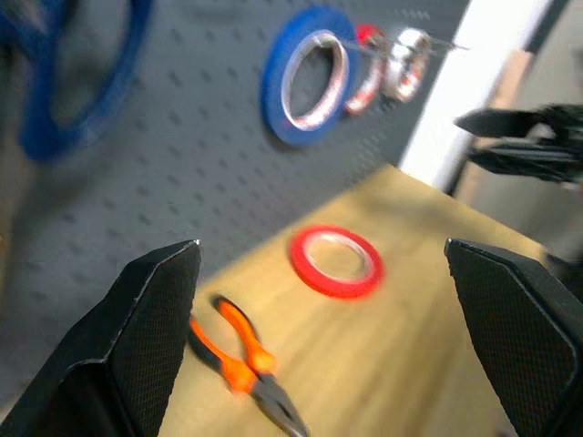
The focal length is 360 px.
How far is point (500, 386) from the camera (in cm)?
7.6
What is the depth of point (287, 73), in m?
0.28
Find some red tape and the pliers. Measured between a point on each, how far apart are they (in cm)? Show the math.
Red tape: pixel (334, 260), depth: about 42.5 cm
Pliers: pixel (243, 366), depth: about 28.8 cm
Offset across the image: about 11.4 cm
Depth offset = 42.5 - 28.8 = 13.7 cm
Straight-line distance = sqrt(offset across the image^2 + depth offset^2) = sqrt(11.4^2 + 13.7^2) = 17.8 cm
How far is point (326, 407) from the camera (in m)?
0.29
